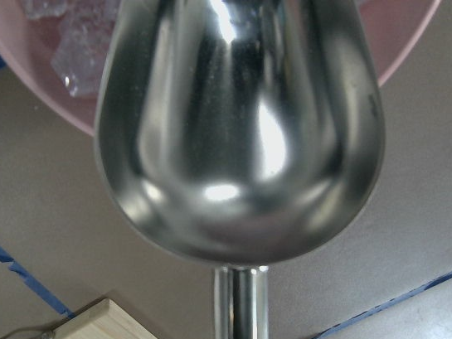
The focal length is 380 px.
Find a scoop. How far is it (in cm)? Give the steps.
Position in the image: (239, 124)
Edges: (114, 198), (367, 198)
Size in pixels = 367 - 114 = 253 px
True size ≈ 8.2 cm
Distance from the camera = focal length · true size / size in pixels = 380 · 8.2 / 253 = 12.3 cm
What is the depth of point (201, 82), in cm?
11.5
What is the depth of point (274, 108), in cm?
11.5
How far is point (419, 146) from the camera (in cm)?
32.2
